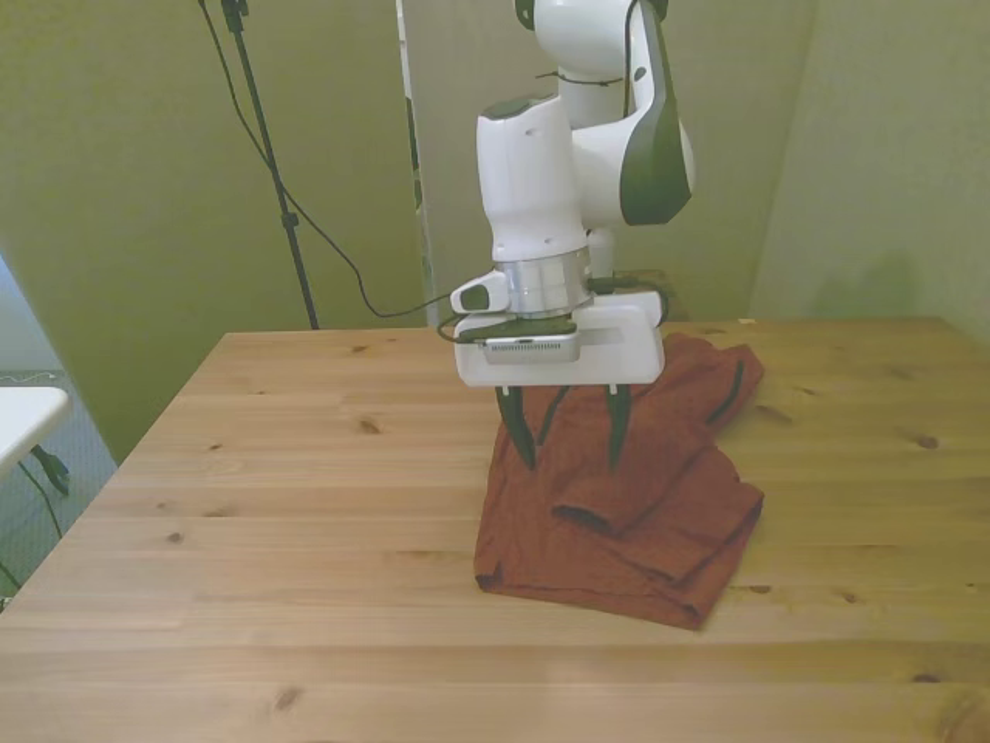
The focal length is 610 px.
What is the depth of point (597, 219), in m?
0.579
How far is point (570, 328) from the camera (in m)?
0.555
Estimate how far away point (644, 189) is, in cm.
53.8
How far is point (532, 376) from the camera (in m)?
0.585
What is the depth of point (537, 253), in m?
0.513
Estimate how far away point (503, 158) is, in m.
0.494
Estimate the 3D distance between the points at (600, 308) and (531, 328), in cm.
7.1
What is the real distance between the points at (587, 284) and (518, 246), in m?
0.071
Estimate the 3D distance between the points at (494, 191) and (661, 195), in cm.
15.1
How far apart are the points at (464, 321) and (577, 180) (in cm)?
16.5
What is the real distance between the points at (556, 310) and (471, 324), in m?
0.088
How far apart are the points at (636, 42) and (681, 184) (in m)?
0.171
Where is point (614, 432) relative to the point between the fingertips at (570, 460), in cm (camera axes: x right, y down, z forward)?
3.7, -3.3, -4.4
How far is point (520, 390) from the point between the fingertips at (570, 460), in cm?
8.9
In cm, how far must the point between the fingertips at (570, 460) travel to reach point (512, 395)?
9.1
